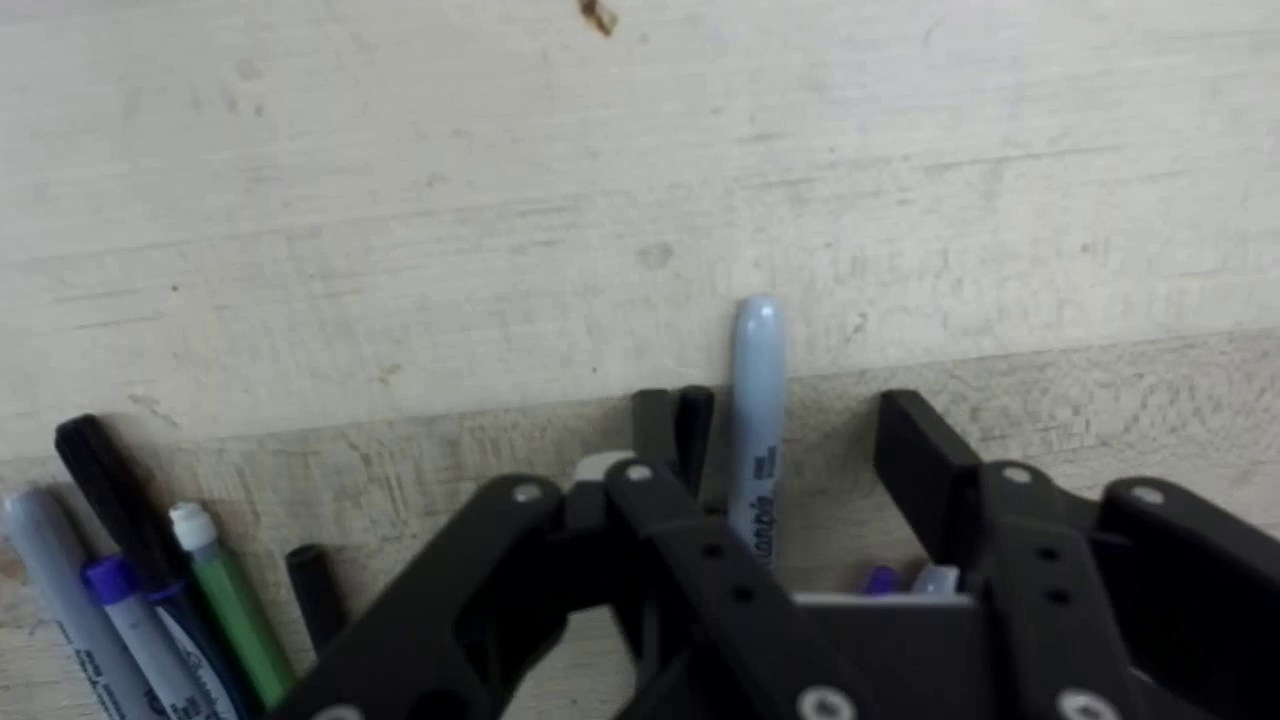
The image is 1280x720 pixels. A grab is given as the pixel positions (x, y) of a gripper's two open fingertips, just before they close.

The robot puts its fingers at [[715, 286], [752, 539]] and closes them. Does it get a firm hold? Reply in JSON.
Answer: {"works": false, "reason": "slips"}

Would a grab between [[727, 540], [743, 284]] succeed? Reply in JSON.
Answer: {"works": false, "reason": "slips"}

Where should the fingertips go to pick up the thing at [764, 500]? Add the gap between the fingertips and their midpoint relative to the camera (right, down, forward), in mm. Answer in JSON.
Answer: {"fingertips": [[597, 428], [875, 412]], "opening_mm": 63, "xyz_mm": [21, 13, 168]}

